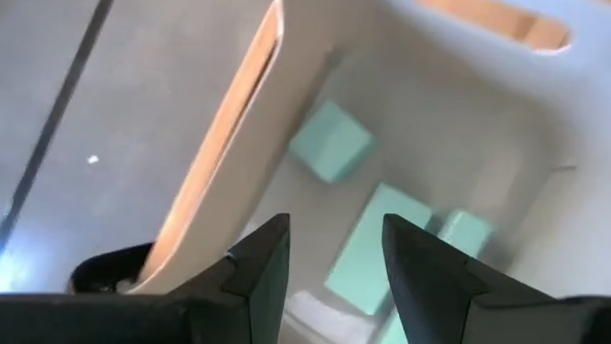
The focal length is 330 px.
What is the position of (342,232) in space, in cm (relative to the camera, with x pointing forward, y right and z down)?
(17.7, 2.0, 3.2)

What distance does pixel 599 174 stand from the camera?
5.72 inches

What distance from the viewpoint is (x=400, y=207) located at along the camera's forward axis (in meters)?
0.158

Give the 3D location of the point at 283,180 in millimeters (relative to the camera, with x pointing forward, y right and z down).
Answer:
(189, -12, 5)

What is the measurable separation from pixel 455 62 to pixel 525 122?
4.4cm

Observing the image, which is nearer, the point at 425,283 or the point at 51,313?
the point at 51,313

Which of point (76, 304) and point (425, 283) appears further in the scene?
point (425, 283)

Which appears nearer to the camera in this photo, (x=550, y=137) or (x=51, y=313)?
(x=51, y=313)

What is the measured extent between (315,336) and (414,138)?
0.387ft

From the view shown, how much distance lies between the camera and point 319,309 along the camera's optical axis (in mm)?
179

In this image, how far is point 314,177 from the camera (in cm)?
18.3

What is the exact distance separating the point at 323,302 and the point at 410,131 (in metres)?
0.101

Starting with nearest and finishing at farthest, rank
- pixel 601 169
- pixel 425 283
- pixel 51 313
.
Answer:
1. pixel 51 313
2. pixel 425 283
3. pixel 601 169

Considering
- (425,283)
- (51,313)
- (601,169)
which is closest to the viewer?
(51,313)

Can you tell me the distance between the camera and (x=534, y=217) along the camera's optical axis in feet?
0.518

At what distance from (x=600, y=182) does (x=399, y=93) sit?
0.099 meters

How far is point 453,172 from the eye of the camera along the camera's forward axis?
0.165 metres

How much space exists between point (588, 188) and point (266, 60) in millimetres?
157

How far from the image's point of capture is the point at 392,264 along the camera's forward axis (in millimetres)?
96

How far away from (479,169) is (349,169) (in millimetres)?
64

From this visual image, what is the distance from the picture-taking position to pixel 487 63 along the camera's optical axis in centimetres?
16.0

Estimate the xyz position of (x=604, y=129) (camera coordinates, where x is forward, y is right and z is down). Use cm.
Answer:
(14.4, 13.3, -1.9)

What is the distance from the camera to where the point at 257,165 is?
0.566 ft
